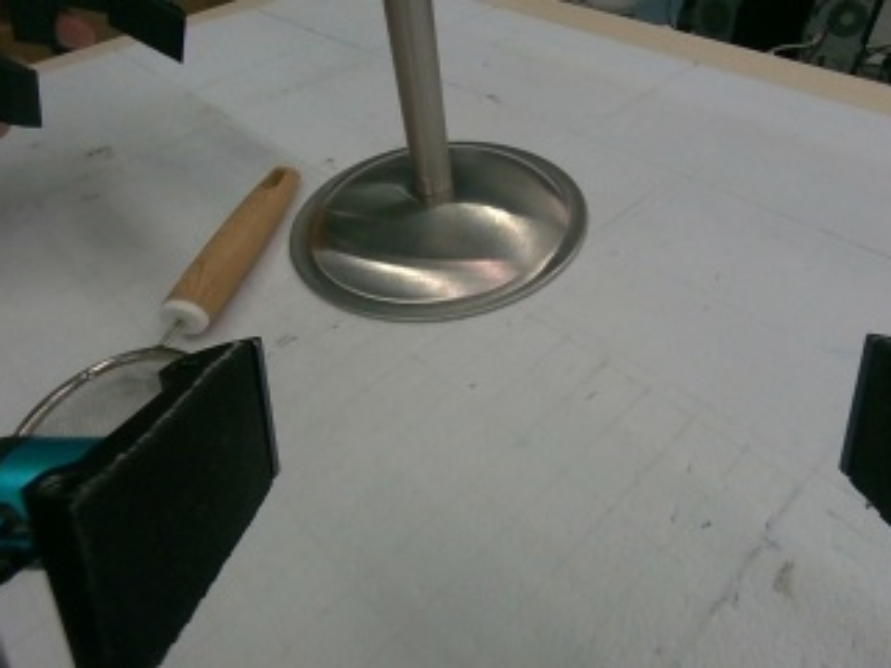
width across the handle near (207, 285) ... 2.0 centimeters
